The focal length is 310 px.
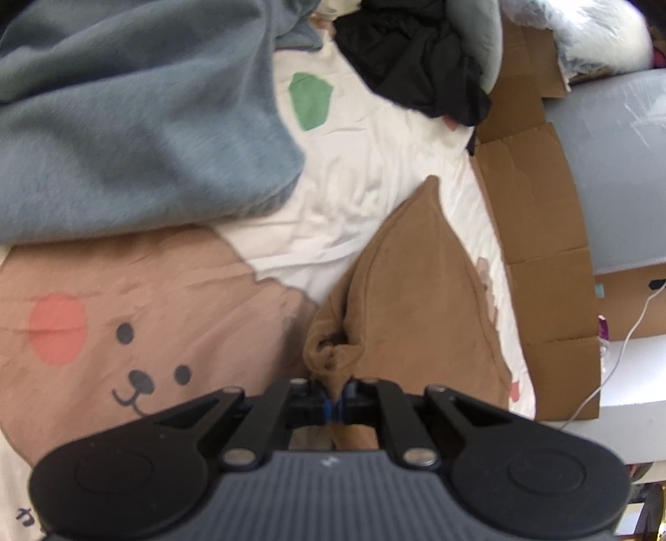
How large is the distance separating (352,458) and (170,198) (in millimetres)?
134

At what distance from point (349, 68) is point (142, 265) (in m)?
0.32

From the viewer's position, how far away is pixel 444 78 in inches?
12.81

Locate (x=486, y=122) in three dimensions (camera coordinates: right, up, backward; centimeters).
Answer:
(37.9, 40.8, -58.6)

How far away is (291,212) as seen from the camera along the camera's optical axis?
0.702ft

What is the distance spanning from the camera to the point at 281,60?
8.92 inches

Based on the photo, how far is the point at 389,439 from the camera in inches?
2.70

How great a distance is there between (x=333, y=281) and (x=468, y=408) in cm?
16.6

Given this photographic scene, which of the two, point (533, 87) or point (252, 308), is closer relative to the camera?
point (252, 308)

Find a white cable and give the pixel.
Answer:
(625, 341)

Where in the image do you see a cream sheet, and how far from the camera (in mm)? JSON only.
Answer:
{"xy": [366, 174], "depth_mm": 276}

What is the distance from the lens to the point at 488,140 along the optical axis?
23.88 inches

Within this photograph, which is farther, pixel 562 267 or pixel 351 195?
pixel 562 267

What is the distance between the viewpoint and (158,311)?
0.493ft

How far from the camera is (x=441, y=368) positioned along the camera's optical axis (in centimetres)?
29.9

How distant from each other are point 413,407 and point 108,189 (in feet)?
0.52

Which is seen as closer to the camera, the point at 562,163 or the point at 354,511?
the point at 354,511

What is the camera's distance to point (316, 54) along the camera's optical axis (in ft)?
0.88

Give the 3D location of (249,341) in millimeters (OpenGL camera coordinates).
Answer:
(-50, -31, -186)

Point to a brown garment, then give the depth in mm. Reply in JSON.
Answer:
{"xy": [416, 307], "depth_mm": 276}

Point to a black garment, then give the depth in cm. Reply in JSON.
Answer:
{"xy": [412, 58], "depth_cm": 31.0}
